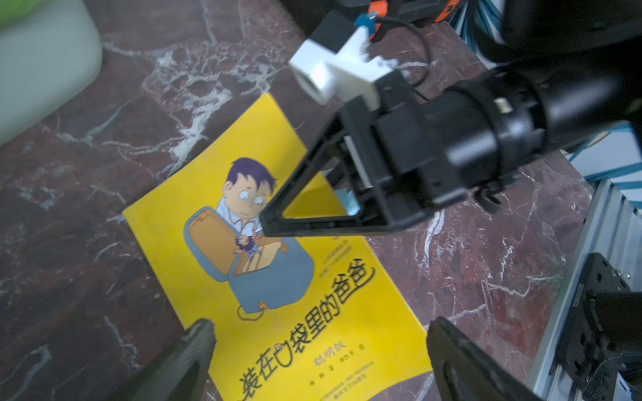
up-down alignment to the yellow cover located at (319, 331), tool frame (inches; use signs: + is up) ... -2.0
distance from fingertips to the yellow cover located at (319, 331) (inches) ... 2.3
